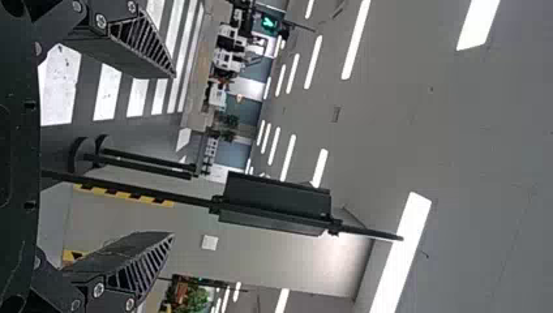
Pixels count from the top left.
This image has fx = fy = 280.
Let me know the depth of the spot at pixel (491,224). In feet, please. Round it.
5 feet.
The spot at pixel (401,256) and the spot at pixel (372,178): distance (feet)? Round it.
3 feet.
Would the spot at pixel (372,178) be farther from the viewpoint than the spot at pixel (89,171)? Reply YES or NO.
YES.
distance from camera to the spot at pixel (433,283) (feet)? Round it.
6 feet.
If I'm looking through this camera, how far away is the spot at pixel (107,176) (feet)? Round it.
8 feet.
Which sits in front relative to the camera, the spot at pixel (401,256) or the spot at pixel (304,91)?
The spot at pixel (401,256).
